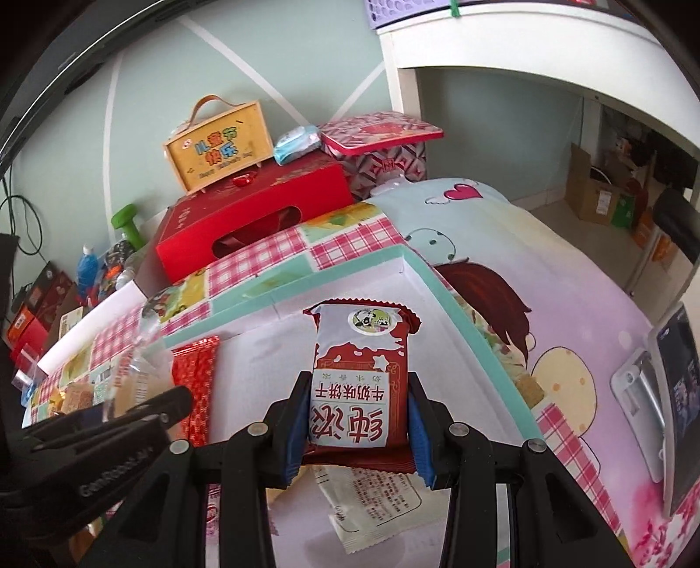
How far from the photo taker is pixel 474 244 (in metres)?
0.246

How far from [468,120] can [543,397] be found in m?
0.839

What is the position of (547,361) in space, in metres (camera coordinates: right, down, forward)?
(0.138, 0.038, 0.155)

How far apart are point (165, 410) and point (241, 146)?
50.1cm

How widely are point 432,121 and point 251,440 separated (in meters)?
0.819

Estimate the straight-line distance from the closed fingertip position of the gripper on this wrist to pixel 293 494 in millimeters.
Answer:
90

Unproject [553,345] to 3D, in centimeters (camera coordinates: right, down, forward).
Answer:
(14.8, 2.8, 16.0)

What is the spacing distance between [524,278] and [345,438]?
20.6 cm

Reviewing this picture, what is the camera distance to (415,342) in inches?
7.56

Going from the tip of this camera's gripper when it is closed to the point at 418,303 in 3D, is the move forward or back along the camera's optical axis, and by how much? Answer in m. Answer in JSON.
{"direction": "forward", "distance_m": 0.086}

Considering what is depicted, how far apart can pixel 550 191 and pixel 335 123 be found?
115.1cm

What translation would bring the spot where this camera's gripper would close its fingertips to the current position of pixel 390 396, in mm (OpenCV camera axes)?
(13, -2, -28)

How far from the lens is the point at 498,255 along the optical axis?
0.230 m

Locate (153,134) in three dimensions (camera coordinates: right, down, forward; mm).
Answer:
(-448, -389, 377)

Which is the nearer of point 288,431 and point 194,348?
point 288,431

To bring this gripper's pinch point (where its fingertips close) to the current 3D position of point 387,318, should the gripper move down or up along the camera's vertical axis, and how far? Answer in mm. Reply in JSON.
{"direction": "up", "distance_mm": 32}

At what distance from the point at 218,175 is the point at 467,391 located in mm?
550

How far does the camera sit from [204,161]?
0.411 m

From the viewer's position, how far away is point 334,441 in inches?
3.69

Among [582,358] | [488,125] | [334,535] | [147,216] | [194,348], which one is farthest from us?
[488,125]

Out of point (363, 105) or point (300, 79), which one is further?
point (363, 105)

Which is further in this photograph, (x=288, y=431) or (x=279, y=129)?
(x=279, y=129)

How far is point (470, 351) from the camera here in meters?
0.166

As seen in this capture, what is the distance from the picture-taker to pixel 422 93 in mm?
538

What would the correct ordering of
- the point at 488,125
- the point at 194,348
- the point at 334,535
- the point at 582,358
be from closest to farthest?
the point at 334,535
the point at 582,358
the point at 194,348
the point at 488,125

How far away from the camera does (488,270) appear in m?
0.220

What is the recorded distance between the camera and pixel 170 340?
21.9cm
